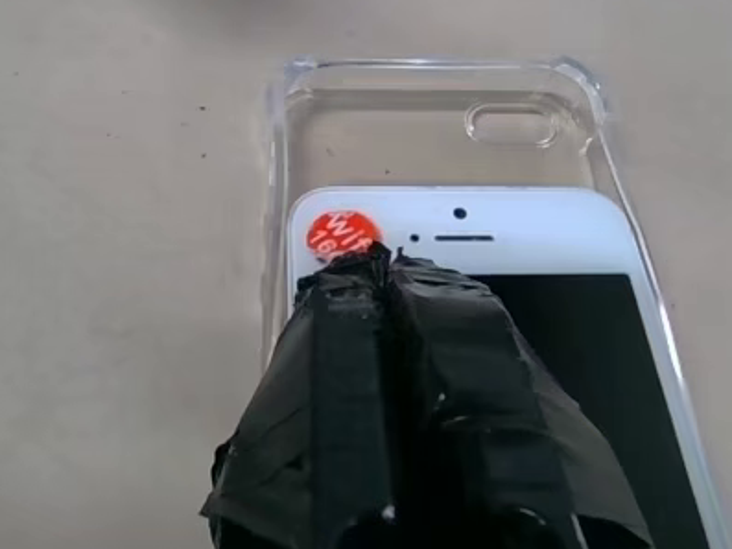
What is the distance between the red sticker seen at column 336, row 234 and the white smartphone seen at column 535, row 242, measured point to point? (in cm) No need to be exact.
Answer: It's about 3 cm.
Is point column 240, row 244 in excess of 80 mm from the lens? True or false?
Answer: true
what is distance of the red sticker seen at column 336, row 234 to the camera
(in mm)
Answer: 113 mm from the camera.
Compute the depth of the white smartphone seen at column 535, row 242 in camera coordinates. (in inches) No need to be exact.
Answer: About 5 in from the camera.
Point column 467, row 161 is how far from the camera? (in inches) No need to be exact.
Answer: Depth: 5 in.
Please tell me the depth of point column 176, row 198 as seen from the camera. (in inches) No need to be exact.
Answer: About 5 in from the camera.
